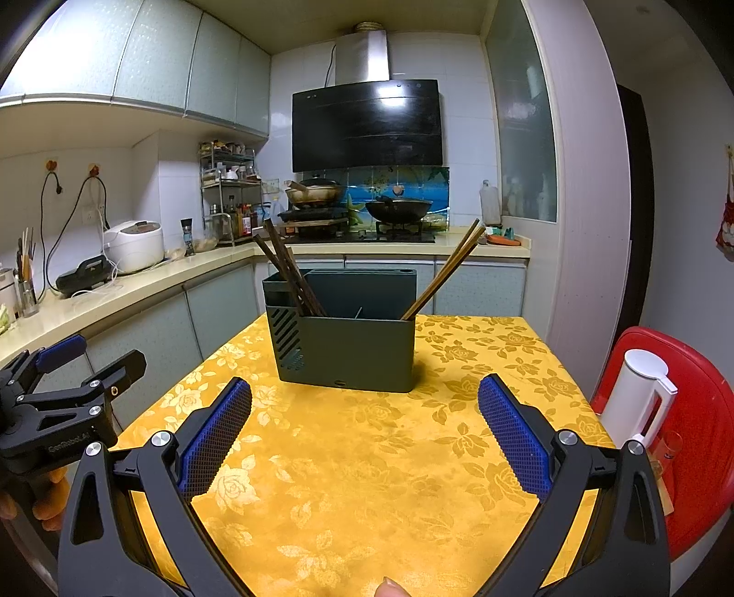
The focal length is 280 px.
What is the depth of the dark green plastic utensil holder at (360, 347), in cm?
41.2
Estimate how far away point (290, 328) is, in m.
0.391
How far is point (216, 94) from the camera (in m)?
1.001
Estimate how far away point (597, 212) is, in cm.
63.3
